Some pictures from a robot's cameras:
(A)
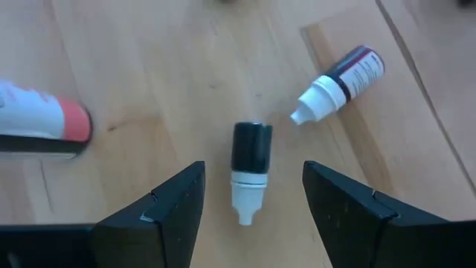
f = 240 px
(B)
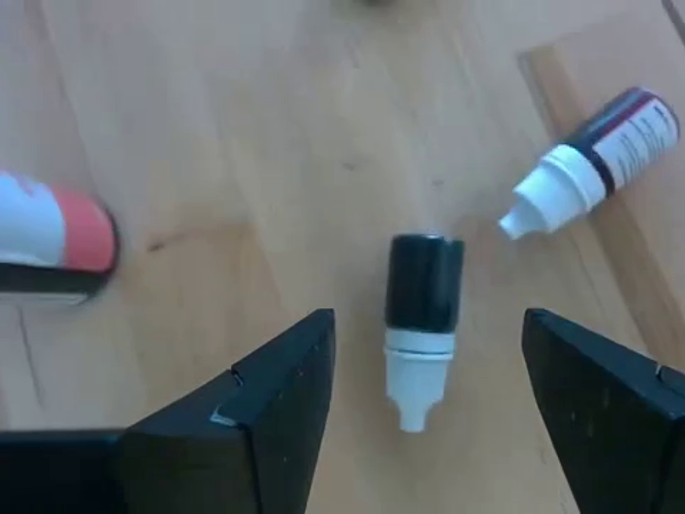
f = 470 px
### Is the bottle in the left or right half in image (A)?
right

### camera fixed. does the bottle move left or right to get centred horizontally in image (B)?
left

